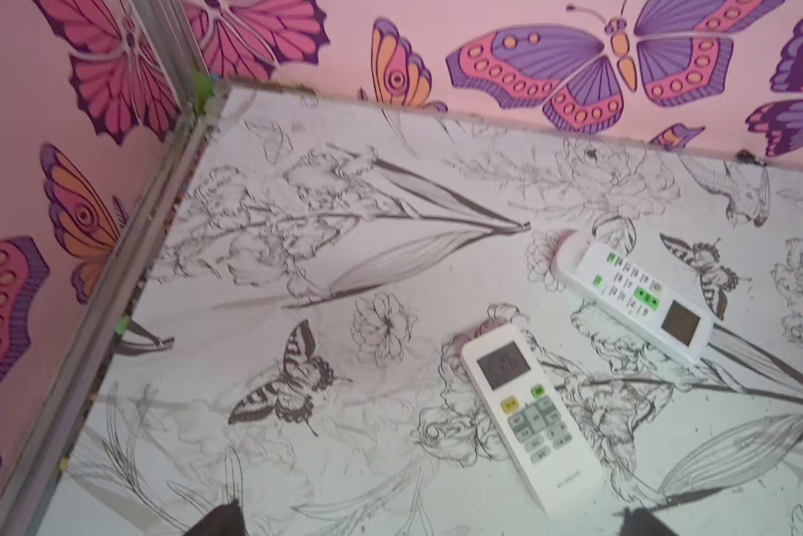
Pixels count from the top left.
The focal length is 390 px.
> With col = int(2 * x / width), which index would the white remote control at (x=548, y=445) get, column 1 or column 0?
Column 1.
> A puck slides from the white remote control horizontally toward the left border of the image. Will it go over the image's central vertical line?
Yes.
